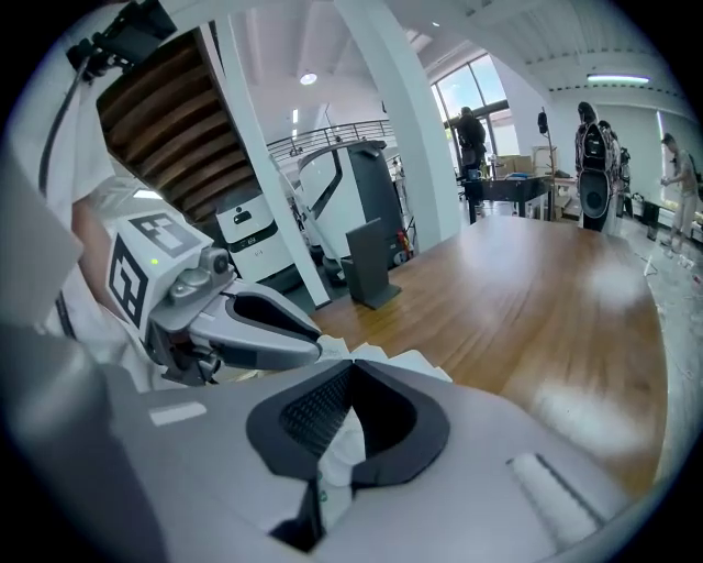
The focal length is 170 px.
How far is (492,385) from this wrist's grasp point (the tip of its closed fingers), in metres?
0.184

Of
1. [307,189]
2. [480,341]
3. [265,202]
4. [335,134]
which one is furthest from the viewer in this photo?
[335,134]

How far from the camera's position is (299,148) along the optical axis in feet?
15.792

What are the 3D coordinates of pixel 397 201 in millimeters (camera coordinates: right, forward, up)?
(343, 1215, 617)

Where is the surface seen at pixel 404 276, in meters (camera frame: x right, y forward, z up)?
(0.128, 0.403, 0.009)

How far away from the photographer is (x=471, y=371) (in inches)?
6.47

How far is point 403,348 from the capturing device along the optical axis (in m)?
0.233

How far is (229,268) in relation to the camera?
14.1cm

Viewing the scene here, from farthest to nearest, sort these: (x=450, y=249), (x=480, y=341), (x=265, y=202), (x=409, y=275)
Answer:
(x=265, y=202) > (x=450, y=249) > (x=409, y=275) > (x=480, y=341)

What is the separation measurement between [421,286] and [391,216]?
3.351ft

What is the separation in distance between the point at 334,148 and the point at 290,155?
557.1 centimetres

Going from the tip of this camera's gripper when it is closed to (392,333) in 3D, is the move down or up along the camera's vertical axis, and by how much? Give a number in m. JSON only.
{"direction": "down", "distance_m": 0.036}

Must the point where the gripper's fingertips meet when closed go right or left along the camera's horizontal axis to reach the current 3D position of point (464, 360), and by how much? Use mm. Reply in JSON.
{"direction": "right", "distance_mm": 151}

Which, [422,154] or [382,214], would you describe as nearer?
[422,154]

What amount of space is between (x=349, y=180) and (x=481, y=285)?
1100 mm

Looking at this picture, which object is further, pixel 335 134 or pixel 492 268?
pixel 335 134

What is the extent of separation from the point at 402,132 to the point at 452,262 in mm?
896

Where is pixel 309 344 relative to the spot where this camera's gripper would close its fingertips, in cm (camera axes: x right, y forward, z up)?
(-2.8, 1.8, 0.1)

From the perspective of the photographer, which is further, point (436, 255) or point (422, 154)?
point (422, 154)

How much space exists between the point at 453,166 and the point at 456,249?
746mm

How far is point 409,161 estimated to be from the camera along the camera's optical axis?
0.848 metres

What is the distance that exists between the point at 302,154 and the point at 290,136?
0.838 metres

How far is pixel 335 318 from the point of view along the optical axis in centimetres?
34.6

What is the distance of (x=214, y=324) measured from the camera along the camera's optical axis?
9.7 centimetres

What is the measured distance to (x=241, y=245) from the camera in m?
1.335

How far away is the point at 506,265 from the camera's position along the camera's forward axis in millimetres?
300

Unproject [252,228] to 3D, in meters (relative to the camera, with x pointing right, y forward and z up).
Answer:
(-0.921, 1.333, 0.470)
